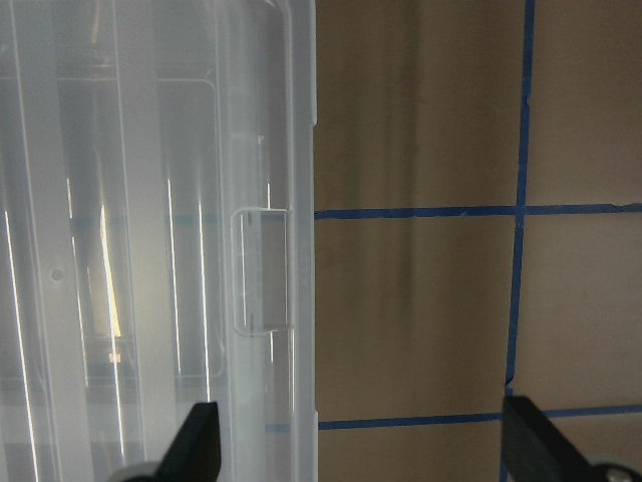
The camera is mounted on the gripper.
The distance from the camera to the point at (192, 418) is 134 mm.
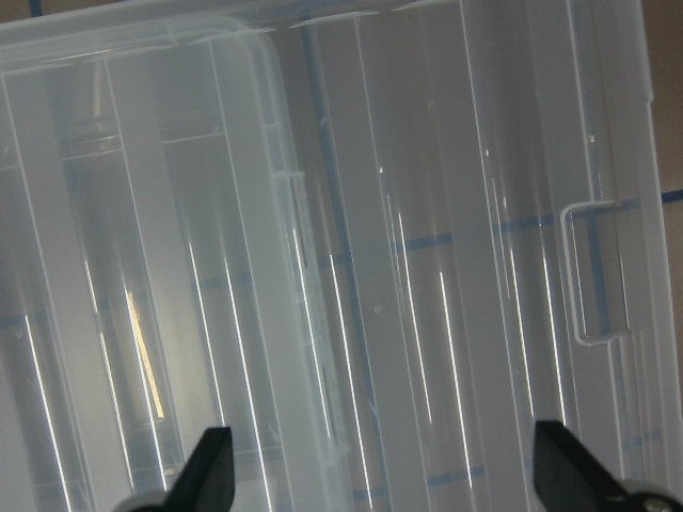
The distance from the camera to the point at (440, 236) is 481 mm.
